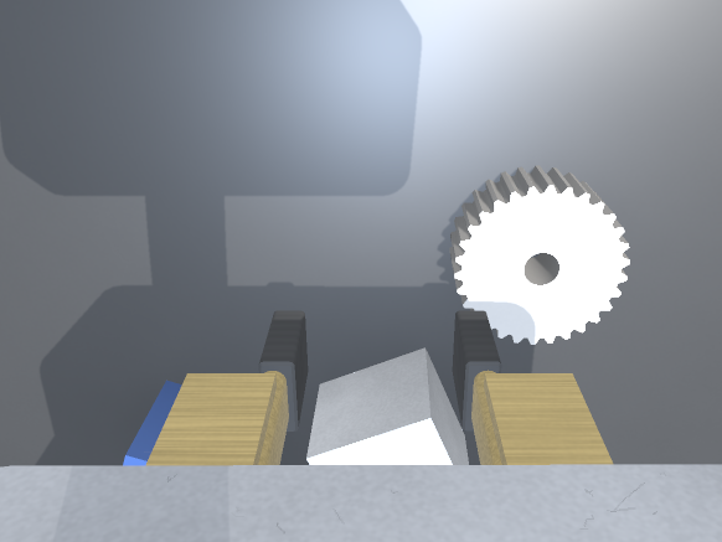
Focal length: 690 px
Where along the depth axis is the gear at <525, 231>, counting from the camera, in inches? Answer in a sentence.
The estimated depth of the gear at <525, 231> from the camera is 5.5in.
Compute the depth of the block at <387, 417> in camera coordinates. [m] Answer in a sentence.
The block at <387, 417> sits 0.150m from the camera.
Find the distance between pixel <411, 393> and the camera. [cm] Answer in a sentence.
Pixel <411, 393> lies at roughly 15.4cm from the camera.
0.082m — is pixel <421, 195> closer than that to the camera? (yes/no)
no
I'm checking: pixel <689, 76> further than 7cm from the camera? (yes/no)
yes
